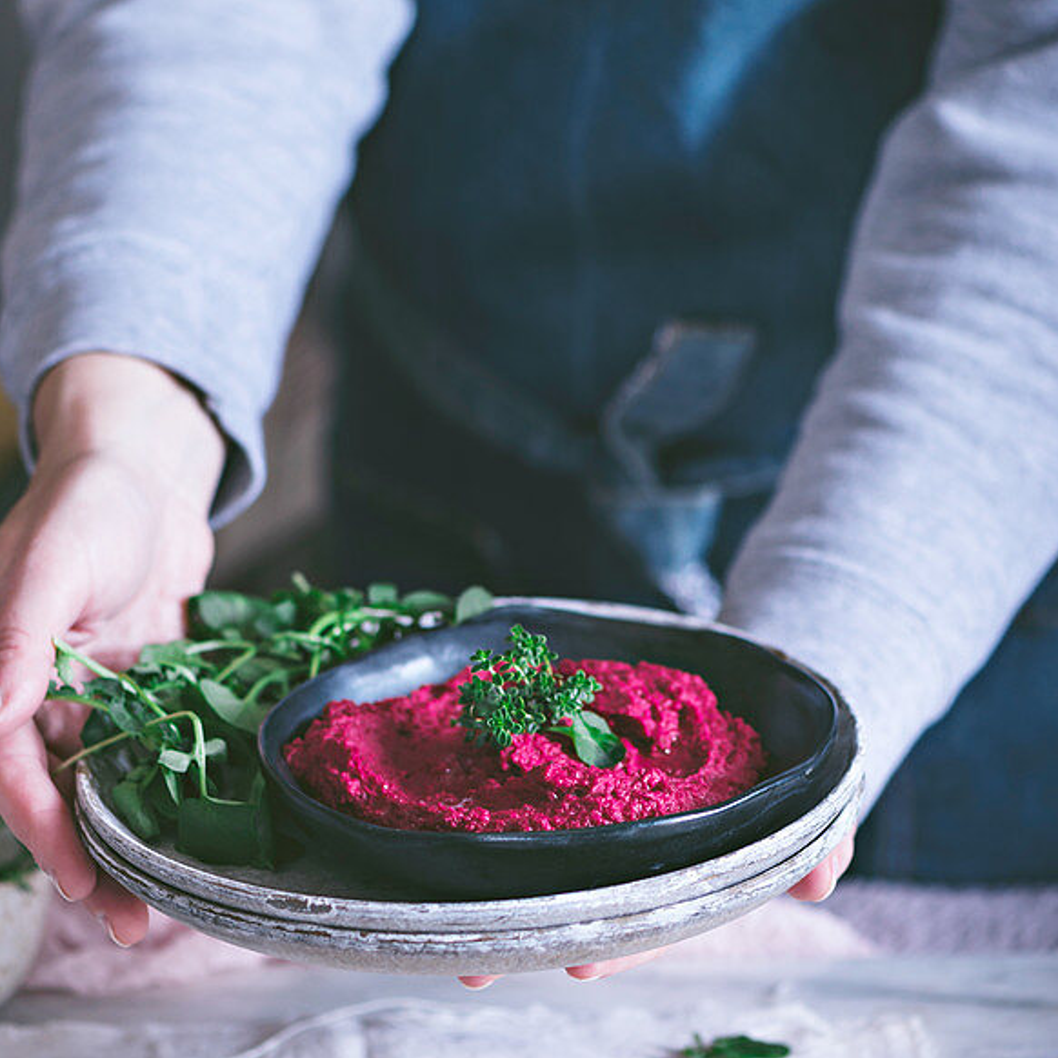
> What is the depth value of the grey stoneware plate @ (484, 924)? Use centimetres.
About 64.0 cm from the camera.
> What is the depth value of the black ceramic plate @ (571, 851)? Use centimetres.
About 64.3 cm from the camera.
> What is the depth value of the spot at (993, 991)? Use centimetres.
About 87.4 cm from the camera.
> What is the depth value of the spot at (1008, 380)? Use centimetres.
About 86.6 cm from the camera.
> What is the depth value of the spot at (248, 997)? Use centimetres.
About 87.6 cm from the camera.
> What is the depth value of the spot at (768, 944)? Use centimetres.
About 90.6 cm from the camera.
